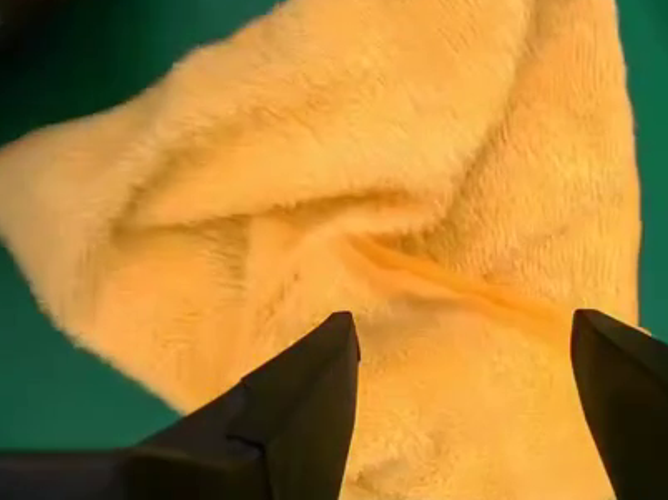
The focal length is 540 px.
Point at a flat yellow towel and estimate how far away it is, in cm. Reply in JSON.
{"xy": [363, 205], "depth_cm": 16.6}
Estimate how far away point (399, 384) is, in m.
0.163
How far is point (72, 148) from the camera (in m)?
0.163
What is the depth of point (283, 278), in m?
0.160
